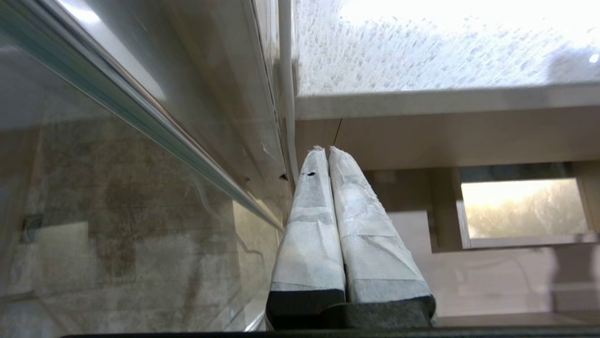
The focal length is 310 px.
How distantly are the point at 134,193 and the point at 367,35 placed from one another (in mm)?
1004

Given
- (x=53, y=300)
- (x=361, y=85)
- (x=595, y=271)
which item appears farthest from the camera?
(x=53, y=300)

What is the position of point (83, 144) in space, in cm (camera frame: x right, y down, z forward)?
(-75.7, -11.4, 105.7)

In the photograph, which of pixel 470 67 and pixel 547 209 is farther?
pixel 547 209

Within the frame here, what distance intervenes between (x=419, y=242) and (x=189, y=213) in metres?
0.705

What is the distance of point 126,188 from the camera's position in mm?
1014

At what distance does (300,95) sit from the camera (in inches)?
8.14

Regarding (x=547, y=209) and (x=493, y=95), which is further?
(x=547, y=209)

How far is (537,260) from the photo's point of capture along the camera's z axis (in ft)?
2.393

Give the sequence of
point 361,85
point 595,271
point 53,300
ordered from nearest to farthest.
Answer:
1. point 361,85
2. point 595,271
3. point 53,300

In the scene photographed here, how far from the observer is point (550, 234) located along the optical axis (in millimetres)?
774

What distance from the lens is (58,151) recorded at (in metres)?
1.055

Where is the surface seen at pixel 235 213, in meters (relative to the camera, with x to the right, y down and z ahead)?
(-0.209, 0.121, 0.997)

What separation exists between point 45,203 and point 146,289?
0.468m

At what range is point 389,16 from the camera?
0.736 ft

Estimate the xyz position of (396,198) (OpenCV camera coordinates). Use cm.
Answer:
(24.6, 5.6, 76.0)

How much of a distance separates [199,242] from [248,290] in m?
0.218

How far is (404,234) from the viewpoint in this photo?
0.745m

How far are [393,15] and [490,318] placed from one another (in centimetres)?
75.7

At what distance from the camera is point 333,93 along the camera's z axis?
207 millimetres

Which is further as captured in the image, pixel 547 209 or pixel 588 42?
pixel 547 209

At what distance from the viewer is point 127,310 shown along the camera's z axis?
92.0 cm

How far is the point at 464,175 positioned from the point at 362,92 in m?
0.727
